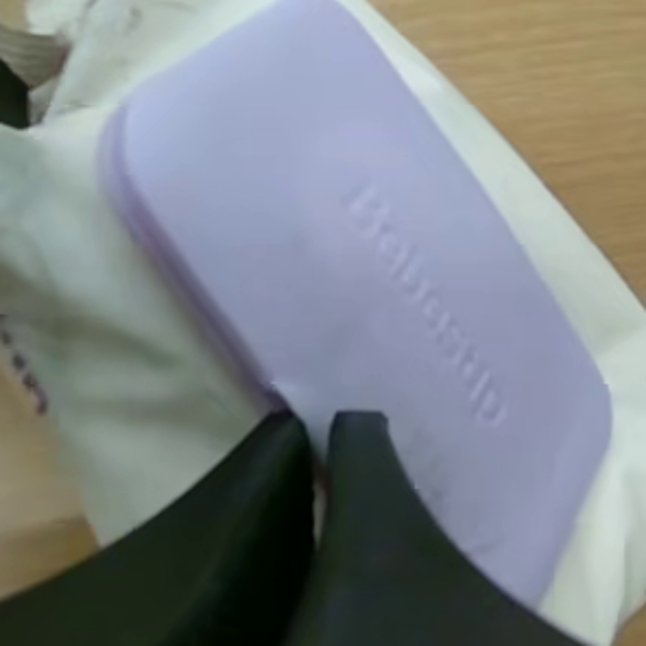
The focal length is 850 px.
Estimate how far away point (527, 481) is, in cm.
14.4
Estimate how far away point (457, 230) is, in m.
0.15
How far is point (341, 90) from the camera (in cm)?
14.1
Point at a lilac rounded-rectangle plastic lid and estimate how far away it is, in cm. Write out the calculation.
Position in the image: (306, 208)
Edges: (193, 55), (561, 551)
Apparent span = √((561 − 193)² + (551 − 55)²) = 618 px
Real span ≈ 10.2 cm
Distance = focal length × real span / apparent span = 850 × 10.2 / 618 = 14.0 cm
